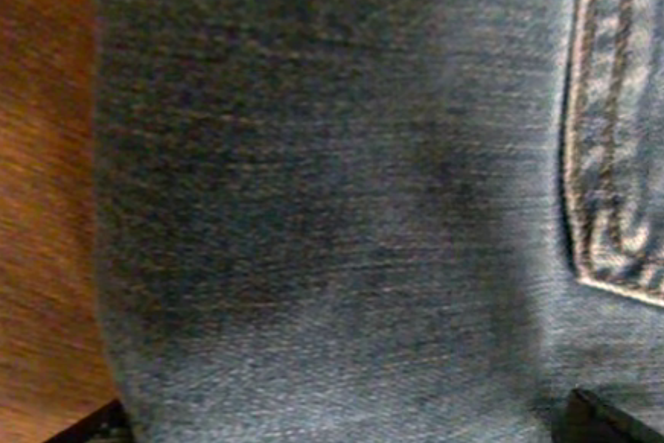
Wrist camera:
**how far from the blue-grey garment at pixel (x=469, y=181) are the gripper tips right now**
Approximately 2.0 inches

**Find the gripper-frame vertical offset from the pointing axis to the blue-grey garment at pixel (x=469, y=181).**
1.8 inches up

